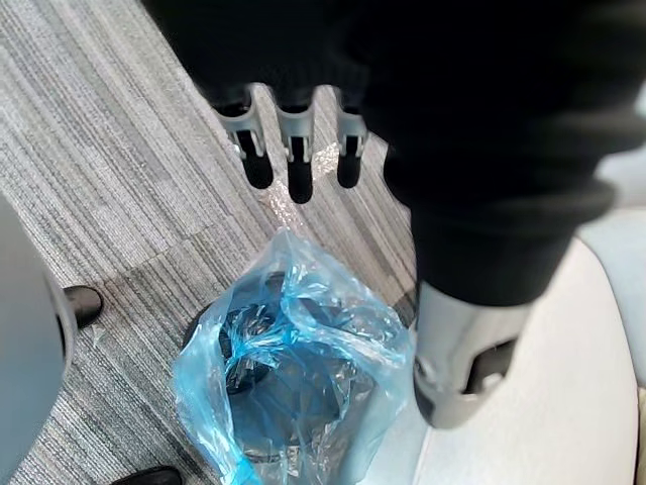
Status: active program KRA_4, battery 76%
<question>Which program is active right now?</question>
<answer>The active program is KRA_4.</answer>
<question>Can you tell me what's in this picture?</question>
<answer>A black and silver robotic hand is held above a translucent blue plastic bag with dark items showing through it, with striped grey carpet below and pale, smooth surfaces at the sides.</answer>
<question>Which is the more faraway one, the spot at pixel 538,408 or the blue bag near 293,380?</question>
<answer>blue bag near 293,380</answer>
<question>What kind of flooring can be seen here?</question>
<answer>Grey striped carpet</answer>
